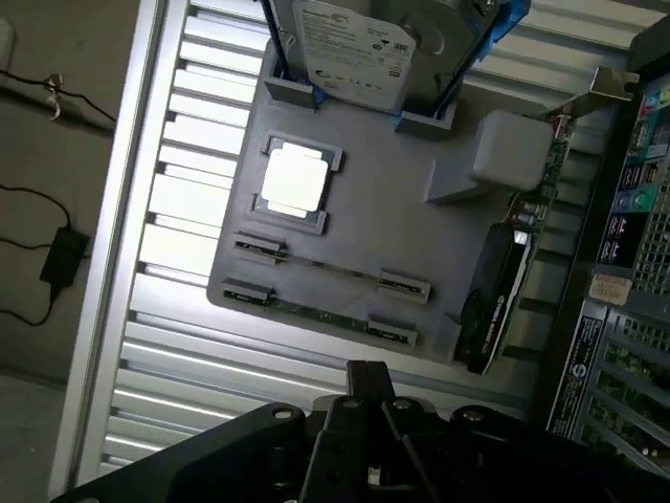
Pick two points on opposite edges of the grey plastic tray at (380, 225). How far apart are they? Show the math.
Actual span ≈ 16.5 cm
Opposite edges: (338, 335), (391, 122)
Span in pixels = sqrt((391 - 338)^2 + (335 - 122)^2) = 219 px
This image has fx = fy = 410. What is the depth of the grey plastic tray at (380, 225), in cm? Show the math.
Distance = focal length * actual span / span in pixels = 410 * 16.5 / 219 = 30.9 cm
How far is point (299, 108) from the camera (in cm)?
30.5
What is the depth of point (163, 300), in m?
0.326
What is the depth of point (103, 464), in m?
0.334
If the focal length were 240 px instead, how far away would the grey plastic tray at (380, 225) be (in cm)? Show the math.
Distance = focal length * actual span / span in pixels = 240 * 16.5 / 219 = 18.1 cm
